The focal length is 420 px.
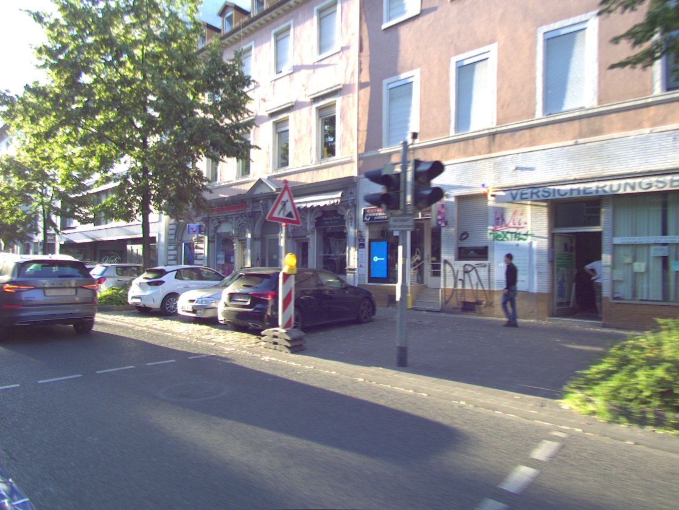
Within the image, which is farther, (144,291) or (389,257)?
(389,257)

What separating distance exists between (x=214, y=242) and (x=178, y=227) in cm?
312

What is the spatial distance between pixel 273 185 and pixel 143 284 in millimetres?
7496

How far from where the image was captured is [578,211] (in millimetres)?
14692

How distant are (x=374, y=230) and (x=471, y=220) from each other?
11.7 ft

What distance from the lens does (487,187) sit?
456 inches

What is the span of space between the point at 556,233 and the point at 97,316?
10.9 metres

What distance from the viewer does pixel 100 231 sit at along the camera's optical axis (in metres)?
29.3

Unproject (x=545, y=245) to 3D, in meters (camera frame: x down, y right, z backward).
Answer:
(-0.23, 5.30, -11.17)

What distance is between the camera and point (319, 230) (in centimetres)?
1702

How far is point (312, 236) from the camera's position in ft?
54.8

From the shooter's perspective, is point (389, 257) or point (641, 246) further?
point (389, 257)

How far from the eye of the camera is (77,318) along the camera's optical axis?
297 inches

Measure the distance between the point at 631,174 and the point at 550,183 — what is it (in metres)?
1.67

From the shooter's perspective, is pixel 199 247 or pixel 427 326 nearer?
pixel 427 326

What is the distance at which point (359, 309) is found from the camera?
10483 millimetres

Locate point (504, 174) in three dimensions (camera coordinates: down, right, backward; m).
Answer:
(-2.14, 4.53, -11.84)

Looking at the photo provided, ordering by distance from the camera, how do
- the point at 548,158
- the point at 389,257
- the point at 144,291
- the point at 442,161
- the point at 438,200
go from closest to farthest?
the point at 438,200
the point at 548,158
the point at 144,291
the point at 442,161
the point at 389,257

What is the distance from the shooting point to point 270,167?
18157 mm

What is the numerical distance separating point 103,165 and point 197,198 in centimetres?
311

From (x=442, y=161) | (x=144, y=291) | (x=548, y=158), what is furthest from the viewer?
(x=442, y=161)

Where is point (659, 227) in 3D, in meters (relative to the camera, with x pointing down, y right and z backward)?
(-0.61, 7.17, -9.82)

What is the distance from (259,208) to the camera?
18.5m
